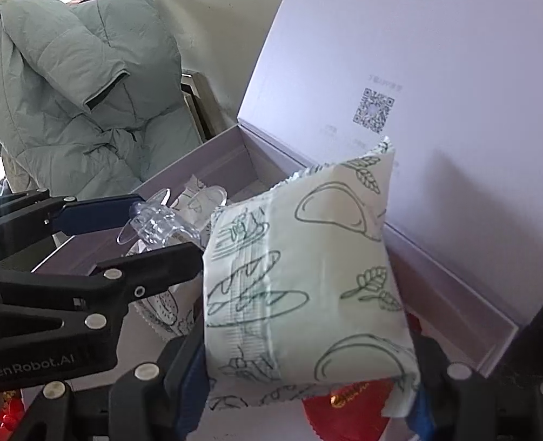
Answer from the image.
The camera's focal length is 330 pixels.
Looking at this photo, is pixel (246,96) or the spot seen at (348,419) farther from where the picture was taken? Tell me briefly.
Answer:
pixel (246,96)
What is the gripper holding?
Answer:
It seems to be holding a white packet printed with green line drawings of vegetables and leaves.
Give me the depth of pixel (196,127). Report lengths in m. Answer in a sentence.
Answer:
Pixel (196,127) sits about 0.839 metres away.
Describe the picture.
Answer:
A black gripper has a white packet with green plant drawings between its fingers, above an open pale box holding other items, with grey padded fabric in the background.
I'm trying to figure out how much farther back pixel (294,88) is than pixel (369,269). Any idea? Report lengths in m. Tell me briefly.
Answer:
Just about 0.105 metres.
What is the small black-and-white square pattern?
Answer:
It is a QR code.
